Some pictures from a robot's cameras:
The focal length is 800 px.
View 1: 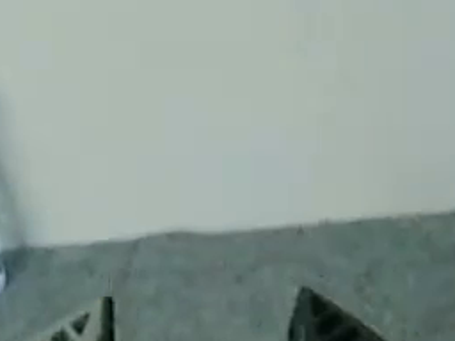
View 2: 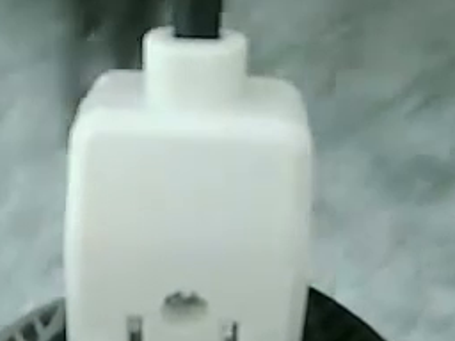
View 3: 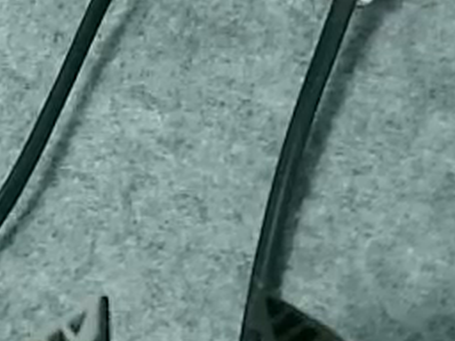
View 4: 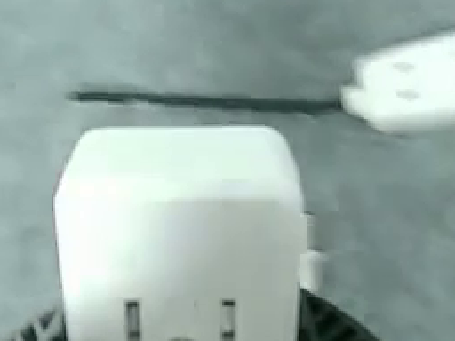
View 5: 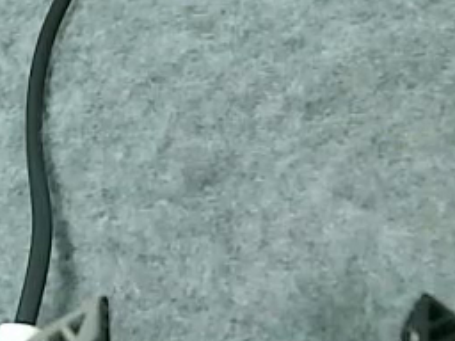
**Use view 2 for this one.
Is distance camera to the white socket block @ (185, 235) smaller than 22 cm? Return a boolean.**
true

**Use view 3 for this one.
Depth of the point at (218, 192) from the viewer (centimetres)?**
18.3

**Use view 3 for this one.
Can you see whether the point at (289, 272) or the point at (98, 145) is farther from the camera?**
point at (98, 145)

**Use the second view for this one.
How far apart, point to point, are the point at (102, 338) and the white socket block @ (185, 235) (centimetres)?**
1.9

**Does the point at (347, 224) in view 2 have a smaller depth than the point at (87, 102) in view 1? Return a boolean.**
true

